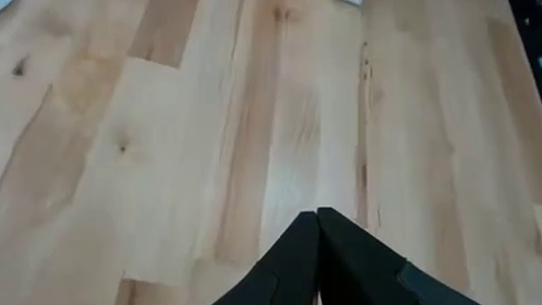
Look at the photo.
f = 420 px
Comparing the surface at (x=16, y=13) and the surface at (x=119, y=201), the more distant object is the surface at (x=16, y=13).
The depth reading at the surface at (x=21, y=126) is 0.302 metres.
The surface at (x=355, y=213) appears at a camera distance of 0.338 metres.
